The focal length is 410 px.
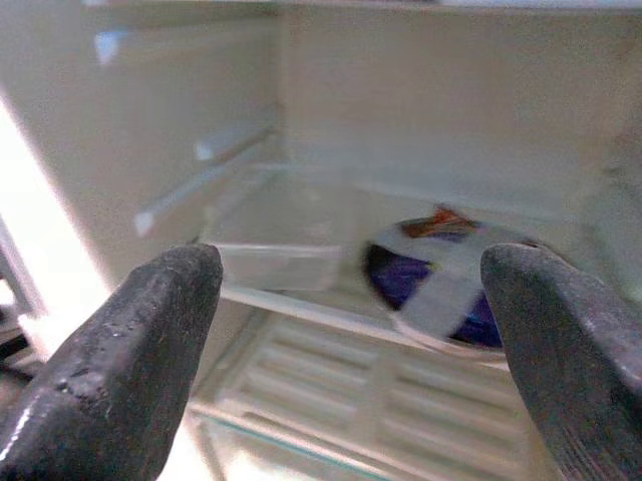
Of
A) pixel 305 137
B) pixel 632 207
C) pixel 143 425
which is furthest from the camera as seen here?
pixel 305 137

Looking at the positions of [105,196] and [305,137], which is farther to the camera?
[305,137]

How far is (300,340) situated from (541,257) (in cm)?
43.3

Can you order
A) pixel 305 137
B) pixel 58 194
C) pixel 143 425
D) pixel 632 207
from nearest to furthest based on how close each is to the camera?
1. pixel 143 425
2. pixel 58 194
3. pixel 632 207
4. pixel 305 137

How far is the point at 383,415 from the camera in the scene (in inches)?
16.13

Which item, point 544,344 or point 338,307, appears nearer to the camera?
point 544,344

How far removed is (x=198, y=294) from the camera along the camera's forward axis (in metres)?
0.084

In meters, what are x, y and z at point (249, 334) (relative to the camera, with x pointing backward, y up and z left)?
(-0.498, -0.121, 0.089)

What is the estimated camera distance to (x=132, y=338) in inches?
2.40

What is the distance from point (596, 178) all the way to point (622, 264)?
0.324 ft

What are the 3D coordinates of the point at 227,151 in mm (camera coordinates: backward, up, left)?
(-393, 83, 91)

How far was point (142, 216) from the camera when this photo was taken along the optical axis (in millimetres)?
311

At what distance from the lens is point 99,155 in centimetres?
26.5

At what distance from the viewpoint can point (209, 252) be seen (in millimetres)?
98

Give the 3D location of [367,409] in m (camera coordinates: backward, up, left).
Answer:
(-0.416, -0.179, -0.048)

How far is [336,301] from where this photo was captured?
303 millimetres

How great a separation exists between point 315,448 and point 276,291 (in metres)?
0.180

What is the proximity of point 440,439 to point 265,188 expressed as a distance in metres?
0.298

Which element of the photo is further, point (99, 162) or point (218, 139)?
point (218, 139)

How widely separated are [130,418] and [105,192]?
0.253 m

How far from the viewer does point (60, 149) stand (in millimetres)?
239

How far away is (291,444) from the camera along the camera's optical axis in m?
0.394

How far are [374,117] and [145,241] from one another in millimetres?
268
